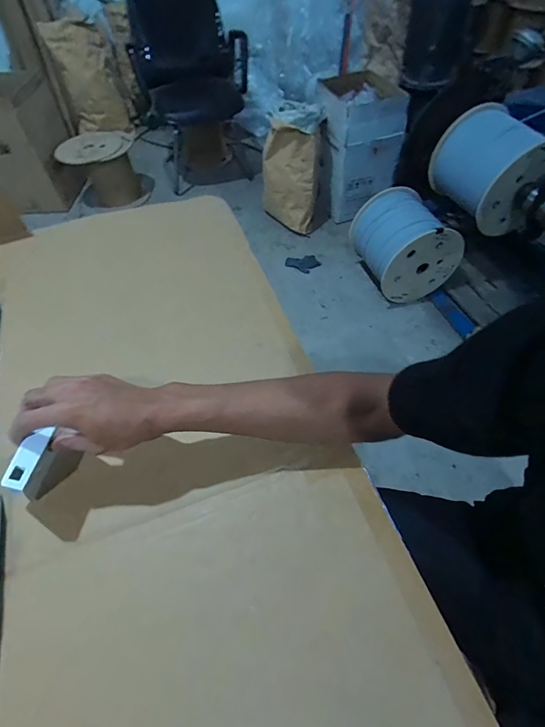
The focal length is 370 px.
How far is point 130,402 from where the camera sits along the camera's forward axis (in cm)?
36.7

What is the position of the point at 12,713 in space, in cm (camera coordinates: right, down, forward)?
(-22.9, 30.7, 32.1)

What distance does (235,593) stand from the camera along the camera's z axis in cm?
36.4

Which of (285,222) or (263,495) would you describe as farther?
(285,222)

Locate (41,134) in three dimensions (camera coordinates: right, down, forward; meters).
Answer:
(-1.148, -1.136, 1.816)

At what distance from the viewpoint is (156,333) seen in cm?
82.0

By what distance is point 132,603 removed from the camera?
0.37 m

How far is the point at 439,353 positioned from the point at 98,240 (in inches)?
47.51

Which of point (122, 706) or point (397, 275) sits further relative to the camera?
point (397, 275)

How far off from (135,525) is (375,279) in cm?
144.1

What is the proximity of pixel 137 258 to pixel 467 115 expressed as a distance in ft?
4.42

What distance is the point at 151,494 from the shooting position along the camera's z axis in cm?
43.6

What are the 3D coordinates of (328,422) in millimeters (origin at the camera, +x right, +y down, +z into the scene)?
(59, 63, 389)

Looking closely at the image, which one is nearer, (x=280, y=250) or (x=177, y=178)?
(x=280, y=250)

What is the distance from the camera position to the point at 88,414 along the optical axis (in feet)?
1.14

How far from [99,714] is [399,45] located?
2.15 metres

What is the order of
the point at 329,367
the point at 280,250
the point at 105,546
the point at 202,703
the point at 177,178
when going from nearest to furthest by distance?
the point at 202,703, the point at 105,546, the point at 329,367, the point at 280,250, the point at 177,178

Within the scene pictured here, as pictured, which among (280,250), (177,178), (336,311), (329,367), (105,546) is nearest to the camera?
(105,546)

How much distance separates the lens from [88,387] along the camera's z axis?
362 mm

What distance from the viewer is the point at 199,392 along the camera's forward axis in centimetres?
38.2

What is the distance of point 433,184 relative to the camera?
4.944 feet

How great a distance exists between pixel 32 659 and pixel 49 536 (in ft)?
0.35

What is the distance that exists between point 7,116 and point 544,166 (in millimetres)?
2207
